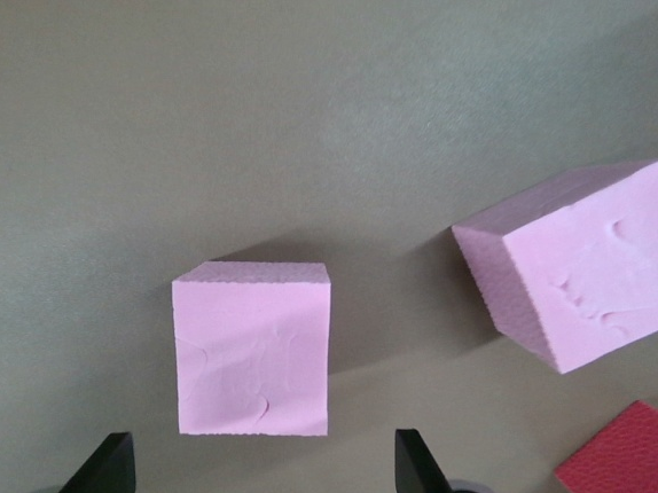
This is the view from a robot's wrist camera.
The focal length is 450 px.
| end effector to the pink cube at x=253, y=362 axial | 0.01 metres. |
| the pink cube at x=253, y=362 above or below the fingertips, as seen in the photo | Above. |
